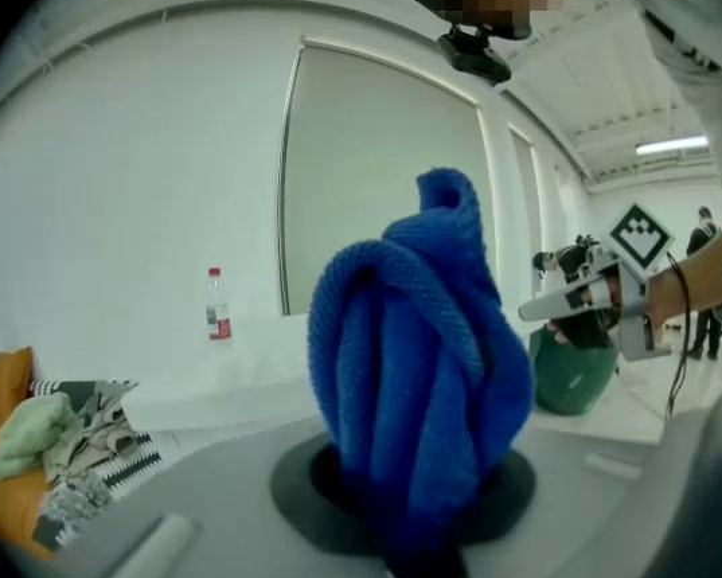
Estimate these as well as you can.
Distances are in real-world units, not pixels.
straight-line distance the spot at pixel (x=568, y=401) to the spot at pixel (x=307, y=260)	171 cm
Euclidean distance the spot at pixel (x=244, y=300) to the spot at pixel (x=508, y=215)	177 cm
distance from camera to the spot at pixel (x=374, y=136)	103 cm
